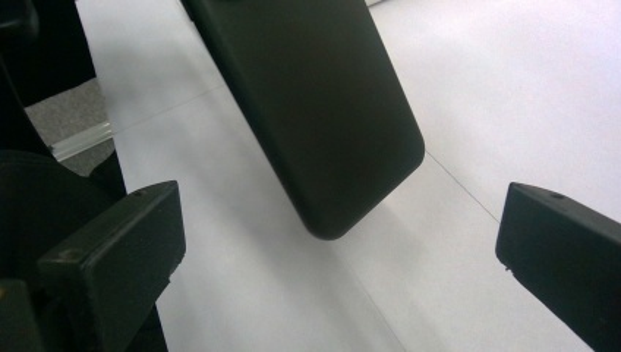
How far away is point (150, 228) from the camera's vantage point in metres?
0.07

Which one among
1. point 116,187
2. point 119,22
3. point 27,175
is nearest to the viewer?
point 27,175

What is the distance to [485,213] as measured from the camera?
7.77 inches

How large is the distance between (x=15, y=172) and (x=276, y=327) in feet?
0.69

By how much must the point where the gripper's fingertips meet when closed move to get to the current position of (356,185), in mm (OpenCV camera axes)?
(11, -2, 26)

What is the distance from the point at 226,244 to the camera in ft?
0.67

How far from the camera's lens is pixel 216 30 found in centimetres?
11.1

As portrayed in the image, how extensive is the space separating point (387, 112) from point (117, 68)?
29.0 centimetres

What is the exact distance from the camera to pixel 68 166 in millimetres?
1131

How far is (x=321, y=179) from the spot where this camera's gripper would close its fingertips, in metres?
0.02

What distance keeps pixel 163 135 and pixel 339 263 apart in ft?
0.57

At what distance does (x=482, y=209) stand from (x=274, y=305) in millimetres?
140

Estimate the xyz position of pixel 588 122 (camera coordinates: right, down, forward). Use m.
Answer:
(0.200, -0.038, 0.227)

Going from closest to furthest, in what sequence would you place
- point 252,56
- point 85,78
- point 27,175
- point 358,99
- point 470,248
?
point 252,56 < point 358,99 < point 470,248 < point 27,175 < point 85,78

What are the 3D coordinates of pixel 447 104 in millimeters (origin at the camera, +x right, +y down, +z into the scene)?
(108, -55, 249)

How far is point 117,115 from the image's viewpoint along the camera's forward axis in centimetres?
27.7

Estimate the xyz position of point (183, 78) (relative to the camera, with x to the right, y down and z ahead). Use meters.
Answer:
(-0.117, -0.090, 0.295)

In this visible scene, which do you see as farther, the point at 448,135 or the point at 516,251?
the point at 448,135

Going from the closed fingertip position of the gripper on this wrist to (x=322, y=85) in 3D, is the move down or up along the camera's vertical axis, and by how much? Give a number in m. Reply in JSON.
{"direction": "up", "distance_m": 0.043}

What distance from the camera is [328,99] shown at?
0.434 ft

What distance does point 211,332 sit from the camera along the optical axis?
6.89 inches

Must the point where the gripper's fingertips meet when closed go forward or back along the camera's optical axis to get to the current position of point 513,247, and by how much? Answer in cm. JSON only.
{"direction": "back", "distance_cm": 3.9}

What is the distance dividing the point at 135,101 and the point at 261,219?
0.17 meters

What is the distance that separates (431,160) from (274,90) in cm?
14.3

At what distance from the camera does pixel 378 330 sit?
6.61 inches

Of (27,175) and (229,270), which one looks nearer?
(229,270)
